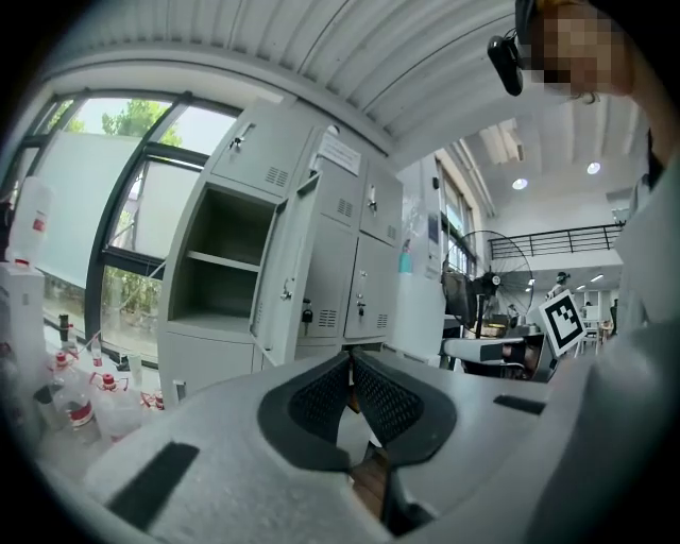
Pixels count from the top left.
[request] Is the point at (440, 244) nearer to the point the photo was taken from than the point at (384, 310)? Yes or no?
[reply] no
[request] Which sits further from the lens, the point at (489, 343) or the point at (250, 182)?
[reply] the point at (250, 182)
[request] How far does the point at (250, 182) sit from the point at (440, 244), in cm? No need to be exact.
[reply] 234 centimeters
